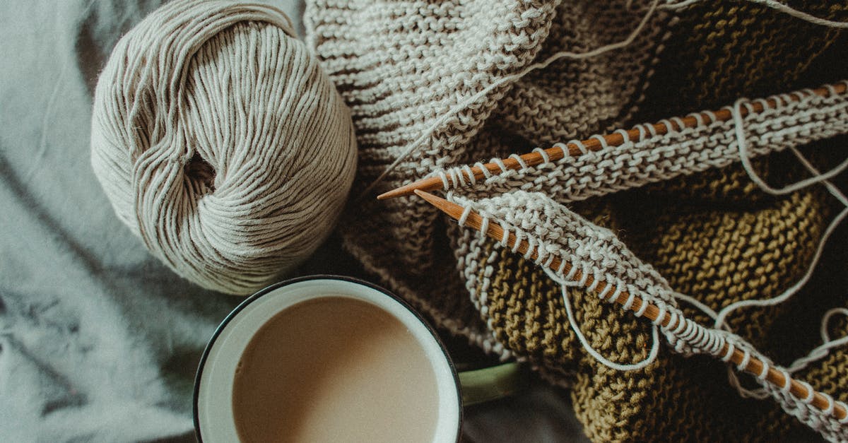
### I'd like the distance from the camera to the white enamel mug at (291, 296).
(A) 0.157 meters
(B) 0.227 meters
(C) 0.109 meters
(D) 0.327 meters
B

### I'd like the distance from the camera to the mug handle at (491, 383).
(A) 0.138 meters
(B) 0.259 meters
B

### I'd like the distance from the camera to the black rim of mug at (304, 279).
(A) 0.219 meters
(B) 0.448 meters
A

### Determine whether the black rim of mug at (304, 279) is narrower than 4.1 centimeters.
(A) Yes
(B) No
B

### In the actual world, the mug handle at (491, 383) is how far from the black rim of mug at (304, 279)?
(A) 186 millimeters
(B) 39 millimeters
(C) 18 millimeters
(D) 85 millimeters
D

